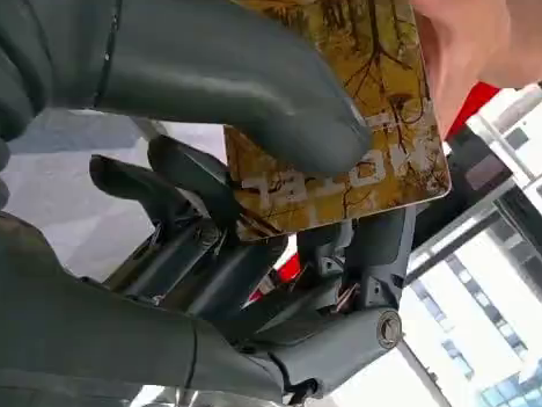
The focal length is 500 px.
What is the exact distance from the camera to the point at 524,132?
130.27 inches

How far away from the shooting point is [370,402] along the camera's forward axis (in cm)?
317.3

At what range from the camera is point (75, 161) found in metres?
2.030

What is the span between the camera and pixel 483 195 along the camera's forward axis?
2.845 feet

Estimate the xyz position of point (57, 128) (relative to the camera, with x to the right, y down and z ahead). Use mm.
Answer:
(-697, -250, 1801)

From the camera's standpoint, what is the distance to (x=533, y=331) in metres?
3.497

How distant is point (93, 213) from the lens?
244.4 centimetres

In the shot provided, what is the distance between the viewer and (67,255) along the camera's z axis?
104.29 inches

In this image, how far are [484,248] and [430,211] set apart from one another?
301.7cm

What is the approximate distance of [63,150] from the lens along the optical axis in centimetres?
191.9

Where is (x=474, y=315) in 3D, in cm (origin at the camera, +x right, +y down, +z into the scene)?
(159.3, 88.4, 371.9)

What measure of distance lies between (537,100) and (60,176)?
9.669 feet

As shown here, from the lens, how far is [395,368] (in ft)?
11.804

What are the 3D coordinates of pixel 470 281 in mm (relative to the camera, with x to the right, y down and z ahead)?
(1557, 606, 3709)
